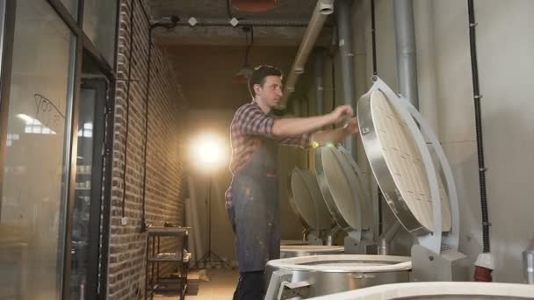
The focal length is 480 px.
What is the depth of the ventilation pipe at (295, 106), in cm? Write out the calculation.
Opposite edges: (295, 98), (296, 116)
Physical size: about 30.0 cm
Size in the image = sqrt((296 - 295)^2 + (116 - 98)^2) = 18 px
Distance = focal length * physical size / size in the image = 480 * 30.0 / 18 = 800.0 cm
